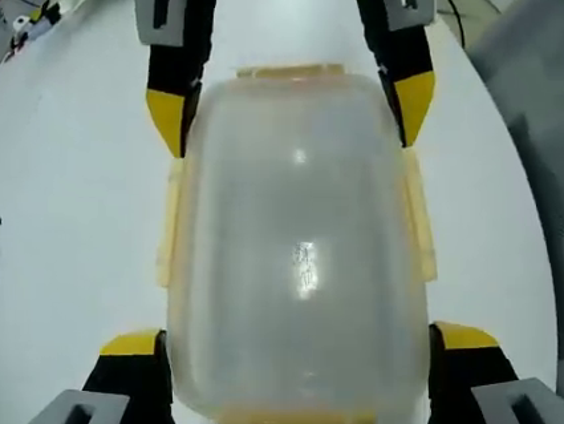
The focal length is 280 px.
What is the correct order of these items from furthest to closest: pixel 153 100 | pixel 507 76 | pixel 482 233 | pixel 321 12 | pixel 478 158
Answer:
1. pixel 321 12
2. pixel 507 76
3. pixel 478 158
4. pixel 482 233
5. pixel 153 100

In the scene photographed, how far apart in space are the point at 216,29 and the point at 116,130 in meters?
0.172

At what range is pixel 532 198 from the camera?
17.9 centimetres

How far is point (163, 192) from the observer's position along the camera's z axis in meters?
0.213

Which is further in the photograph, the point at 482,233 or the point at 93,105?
the point at 93,105

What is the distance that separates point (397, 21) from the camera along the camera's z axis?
9.1 cm

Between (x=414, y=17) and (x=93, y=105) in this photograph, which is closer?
(x=414, y=17)

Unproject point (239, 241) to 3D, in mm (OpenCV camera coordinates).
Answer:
(-26, 18, 172)

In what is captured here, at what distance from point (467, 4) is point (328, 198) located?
2820mm

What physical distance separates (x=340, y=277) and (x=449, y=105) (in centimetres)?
19.6

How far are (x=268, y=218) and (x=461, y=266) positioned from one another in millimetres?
141

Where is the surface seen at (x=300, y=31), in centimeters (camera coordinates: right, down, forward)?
(1.9, -20.4, 27.2)

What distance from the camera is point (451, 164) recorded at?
19.9cm

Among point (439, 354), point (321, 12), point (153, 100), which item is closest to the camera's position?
point (439, 354)

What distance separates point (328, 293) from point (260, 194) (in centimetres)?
7.5

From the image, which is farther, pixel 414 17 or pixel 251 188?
pixel 251 188

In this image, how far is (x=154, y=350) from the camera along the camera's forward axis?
8.4 cm

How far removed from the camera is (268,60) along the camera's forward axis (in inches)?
10.08

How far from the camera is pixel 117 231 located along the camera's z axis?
0.205 metres

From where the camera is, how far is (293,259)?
16.5 centimetres

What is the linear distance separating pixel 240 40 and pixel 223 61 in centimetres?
4.0

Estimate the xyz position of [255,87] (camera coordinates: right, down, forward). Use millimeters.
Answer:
(-21, -93, 196)

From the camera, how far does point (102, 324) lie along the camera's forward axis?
179mm
